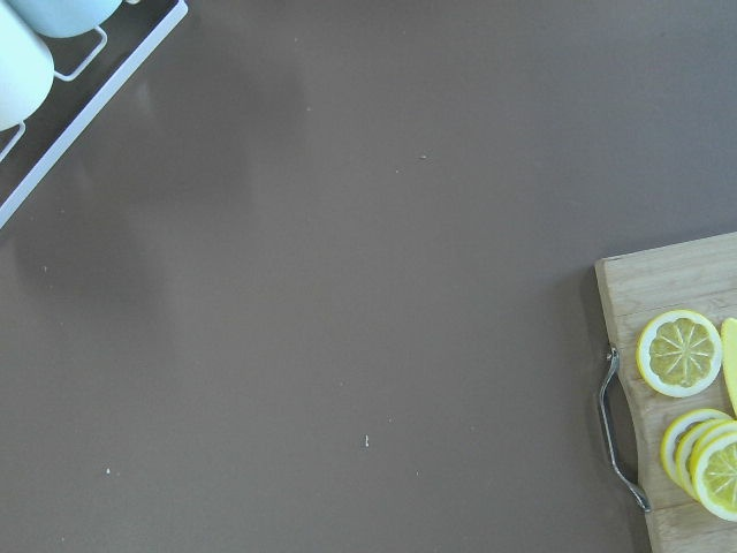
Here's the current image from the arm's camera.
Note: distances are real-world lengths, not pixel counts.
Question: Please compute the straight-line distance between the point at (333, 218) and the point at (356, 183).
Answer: 3.0 centimetres

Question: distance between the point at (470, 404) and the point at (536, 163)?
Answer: 18.0 centimetres

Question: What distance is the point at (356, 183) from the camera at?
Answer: 38.8 centimetres

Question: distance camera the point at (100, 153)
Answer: 39.2 centimetres

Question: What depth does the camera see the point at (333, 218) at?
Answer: 38.8 centimetres

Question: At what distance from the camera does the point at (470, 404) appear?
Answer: 38.2 centimetres

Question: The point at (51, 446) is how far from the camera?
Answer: 38.5 centimetres

